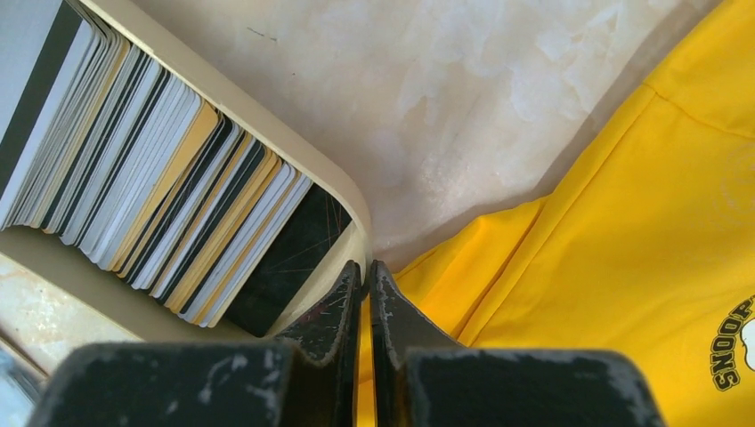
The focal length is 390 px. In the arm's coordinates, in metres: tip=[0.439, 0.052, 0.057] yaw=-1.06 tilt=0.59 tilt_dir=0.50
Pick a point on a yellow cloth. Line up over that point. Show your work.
Yellow cloth: pixel (612, 266)
Going straight down, the gripper lands at: (368, 237)
Gap right in the image ≈ 0.102 m
Gap up in the image ≈ -0.002 m
Image right, in the arm's axes = (cos(yaw), sin(yaw)) = (cos(-1.06), sin(-1.06)) = (0.489, -0.872)
Image up, in the arm's axes = (-sin(yaw), cos(yaw)) = (0.872, 0.489)
Move = gap right * image right + gap up * image up = 0.102 * (0.489, -0.872) + (-0.002) * (0.872, 0.489) = (0.048, -0.090) m
New position = tip + move = (0.439, 0.052) + (0.048, -0.090) = (0.487, -0.038) m
Length of the move = sqrt(0.048^2 + (-0.090)^2) = 0.102 m
Lined up to begin with (within 0.02 m)? 0.102 >= 0.02, so no
